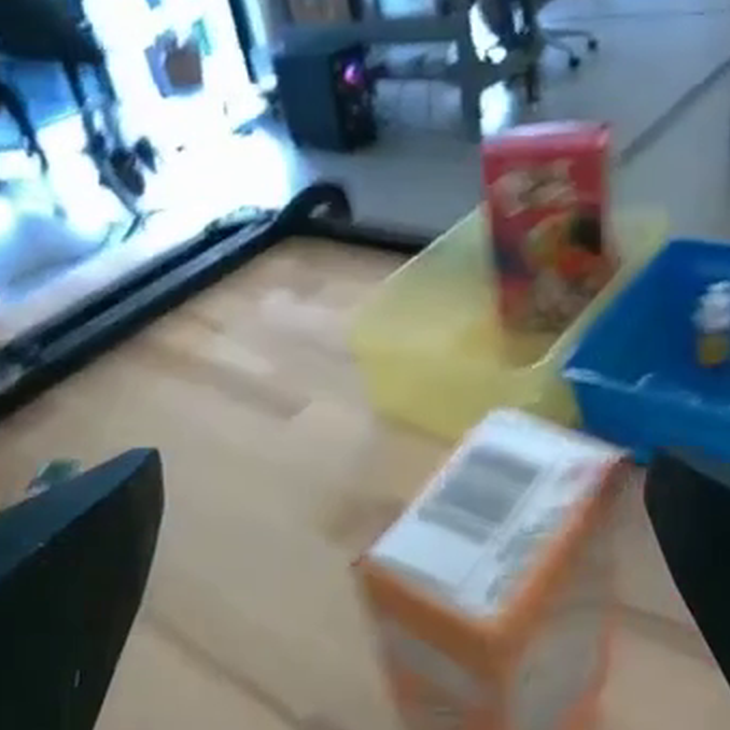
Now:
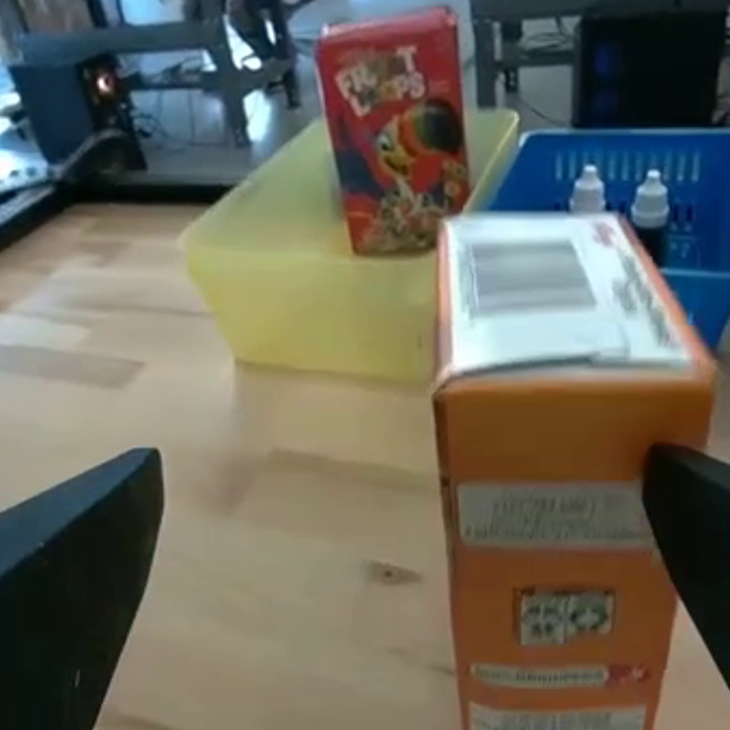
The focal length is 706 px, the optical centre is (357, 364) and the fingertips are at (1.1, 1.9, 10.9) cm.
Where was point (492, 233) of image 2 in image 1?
[499, 439]
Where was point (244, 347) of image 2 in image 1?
[381, 405]
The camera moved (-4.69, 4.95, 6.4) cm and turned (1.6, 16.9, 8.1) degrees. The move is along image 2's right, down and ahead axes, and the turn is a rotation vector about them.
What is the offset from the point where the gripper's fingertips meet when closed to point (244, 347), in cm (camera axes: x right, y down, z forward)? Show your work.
Same point in image 1: (381, 405)
Lens distortion: small
Corrected for the turn = (381, 405) rotated by (-1.6, -16.9, -8.1) degrees = (176, 438)
Shift in y = 438 - 347 = 91 px
Pixels from centre = 438 - 364 = 74 px
Depth = (focal length × move down - pixels from centre × move ahead) / shift = (706 × 4.95 - 74 × 6.4) / 91 = (3494.7 - 473.6) / 91 = 3021.1 / 91 = 33.2 cm
Right of the camera = (x - centre x) × depth / focal length = (244 - 357) × 33.2 / 706 = -5.3 cm
Down from the camera = (y - centre y) × depth / focal length = (347 - 364) × 33.2 / 706 = -0.8 cm
From the fingertips = (right, down, depth) - fingertips = (-5.3, -0.8, 33.2) - (1.1, 1.9, 10.9) = (-6.4, -2.7, 22.3) cm
Would the fingertips close on that exact spot? no
